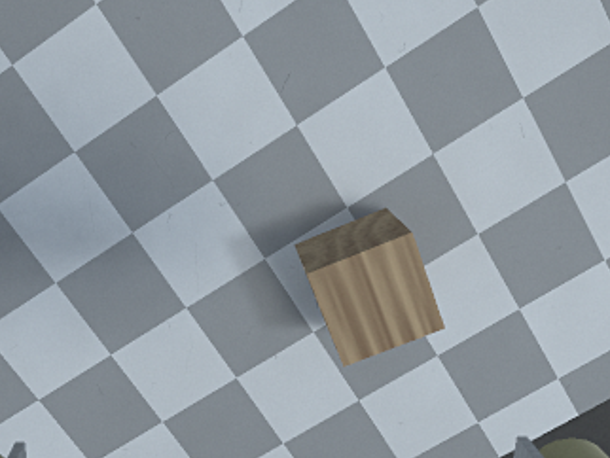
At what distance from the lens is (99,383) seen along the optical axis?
9.50 inches

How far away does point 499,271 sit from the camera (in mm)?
250

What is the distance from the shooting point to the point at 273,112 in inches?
8.93

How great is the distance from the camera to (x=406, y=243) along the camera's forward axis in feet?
0.687

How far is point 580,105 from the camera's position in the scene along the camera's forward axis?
23.9cm

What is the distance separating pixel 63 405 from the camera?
242 millimetres

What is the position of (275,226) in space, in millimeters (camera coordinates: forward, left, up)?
(236, 10, 1)

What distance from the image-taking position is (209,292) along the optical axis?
23.8 cm

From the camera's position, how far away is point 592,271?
0.833 feet
